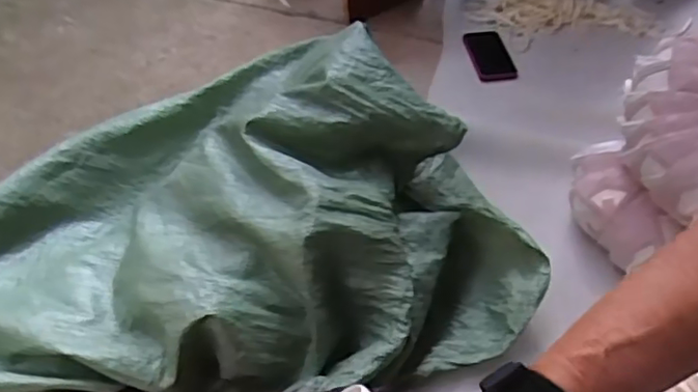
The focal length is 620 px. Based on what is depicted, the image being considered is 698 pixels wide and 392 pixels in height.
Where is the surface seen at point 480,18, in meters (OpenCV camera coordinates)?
(0.318, -0.427, 1.460)

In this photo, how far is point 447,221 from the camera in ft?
2.786

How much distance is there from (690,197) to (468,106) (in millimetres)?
525

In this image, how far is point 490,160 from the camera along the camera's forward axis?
1101mm

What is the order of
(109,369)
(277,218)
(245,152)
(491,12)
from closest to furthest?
(109,369), (277,218), (245,152), (491,12)

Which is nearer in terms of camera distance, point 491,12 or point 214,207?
point 214,207

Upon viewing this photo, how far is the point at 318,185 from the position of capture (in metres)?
0.753

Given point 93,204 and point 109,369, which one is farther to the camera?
point 93,204

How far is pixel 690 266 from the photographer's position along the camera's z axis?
0.293 meters

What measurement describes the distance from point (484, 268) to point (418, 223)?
0.478ft

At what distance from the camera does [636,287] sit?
0.986 feet

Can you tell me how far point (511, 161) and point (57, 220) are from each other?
2.434 feet

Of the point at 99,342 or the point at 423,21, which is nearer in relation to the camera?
the point at 99,342

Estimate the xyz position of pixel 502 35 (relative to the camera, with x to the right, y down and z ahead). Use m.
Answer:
(0.356, -0.370, 1.403)

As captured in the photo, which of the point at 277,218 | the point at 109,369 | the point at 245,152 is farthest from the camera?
the point at 245,152

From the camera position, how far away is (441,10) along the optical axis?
151.8 centimetres

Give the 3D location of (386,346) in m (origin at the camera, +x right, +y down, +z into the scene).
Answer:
(0.045, 0.177, 0.730)

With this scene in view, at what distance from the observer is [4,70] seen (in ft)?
4.976

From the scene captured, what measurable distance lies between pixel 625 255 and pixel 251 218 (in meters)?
0.521

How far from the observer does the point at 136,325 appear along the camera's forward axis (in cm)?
73.0

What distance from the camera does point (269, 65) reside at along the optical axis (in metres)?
1.036

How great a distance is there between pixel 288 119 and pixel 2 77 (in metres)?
1.007

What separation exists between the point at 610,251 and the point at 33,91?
126.1 cm
